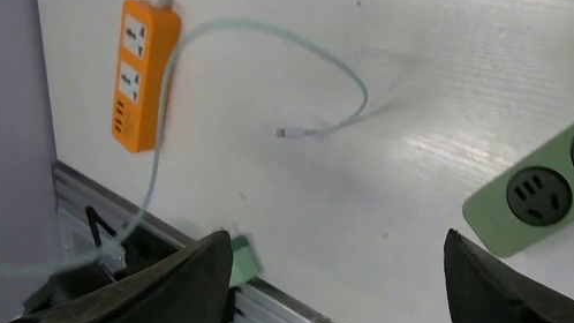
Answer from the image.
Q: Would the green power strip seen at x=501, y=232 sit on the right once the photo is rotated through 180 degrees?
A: No.
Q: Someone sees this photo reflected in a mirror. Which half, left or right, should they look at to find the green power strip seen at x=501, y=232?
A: Left.
